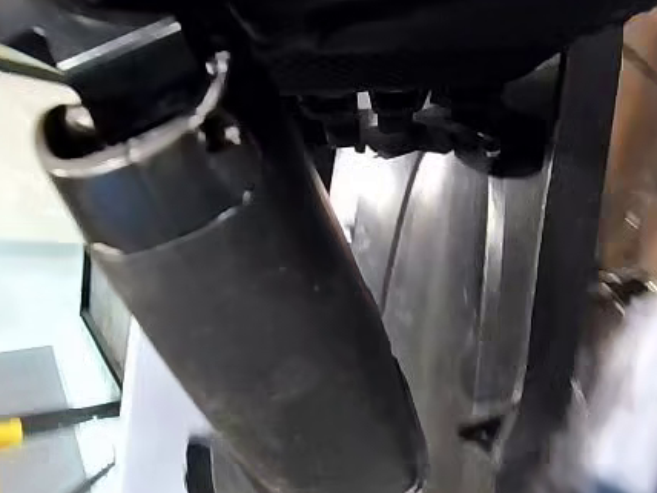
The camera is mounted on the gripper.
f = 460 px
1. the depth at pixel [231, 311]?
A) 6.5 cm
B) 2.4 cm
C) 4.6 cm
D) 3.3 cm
A) 6.5 cm
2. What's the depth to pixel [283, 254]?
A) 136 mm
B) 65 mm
B) 65 mm
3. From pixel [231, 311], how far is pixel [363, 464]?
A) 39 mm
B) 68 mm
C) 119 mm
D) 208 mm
A) 39 mm
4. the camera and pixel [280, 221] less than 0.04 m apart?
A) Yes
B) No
B) No
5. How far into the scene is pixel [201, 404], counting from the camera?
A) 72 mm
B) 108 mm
A) 72 mm
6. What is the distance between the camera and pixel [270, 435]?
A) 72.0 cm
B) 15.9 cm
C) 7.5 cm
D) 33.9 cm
C) 7.5 cm
